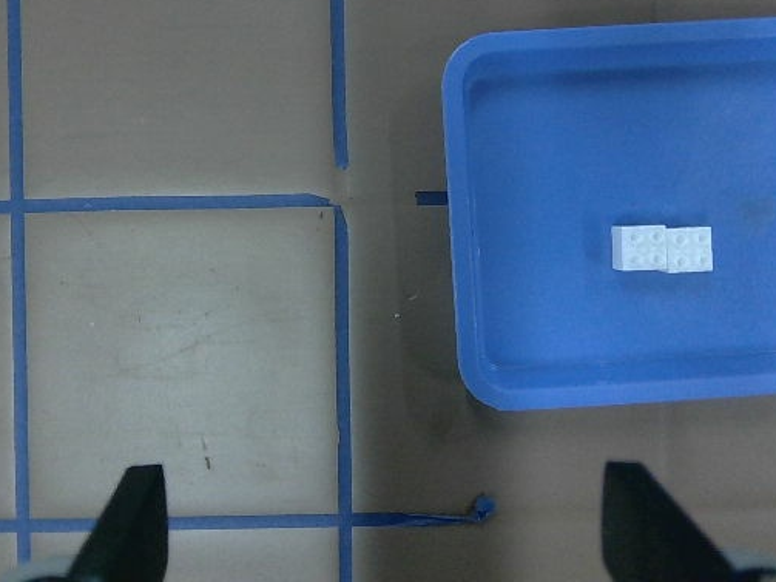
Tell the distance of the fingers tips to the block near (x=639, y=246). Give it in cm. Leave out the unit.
41.2
